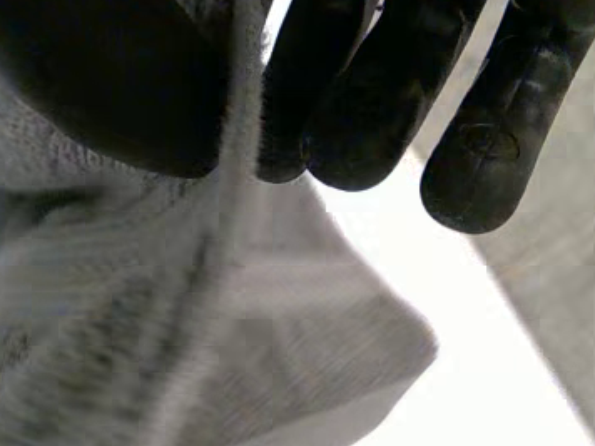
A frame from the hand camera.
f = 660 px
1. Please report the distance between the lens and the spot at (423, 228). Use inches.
22.8 in
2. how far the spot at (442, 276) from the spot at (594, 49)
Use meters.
0.272 m
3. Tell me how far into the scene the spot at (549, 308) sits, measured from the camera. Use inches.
24.2 in
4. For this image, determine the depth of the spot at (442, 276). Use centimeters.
54.3 cm
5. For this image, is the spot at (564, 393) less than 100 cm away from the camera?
yes
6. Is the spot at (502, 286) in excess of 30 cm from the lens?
yes
